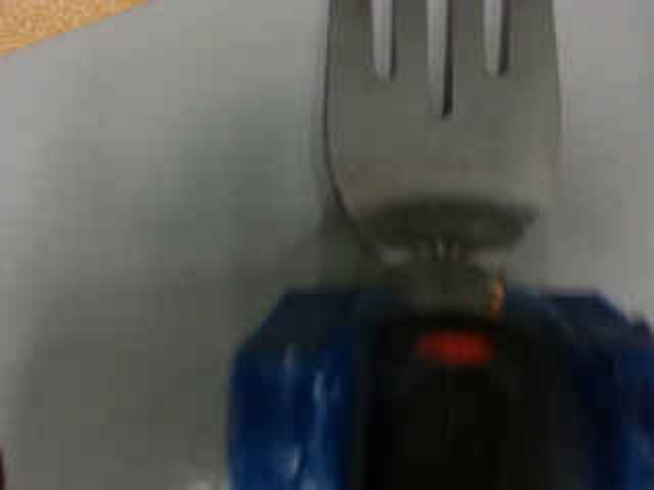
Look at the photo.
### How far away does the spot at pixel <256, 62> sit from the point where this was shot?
12.6 centimetres

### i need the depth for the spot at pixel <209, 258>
11.9 centimetres

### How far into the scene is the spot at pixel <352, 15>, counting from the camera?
11.0 centimetres

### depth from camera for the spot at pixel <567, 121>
11.7 centimetres

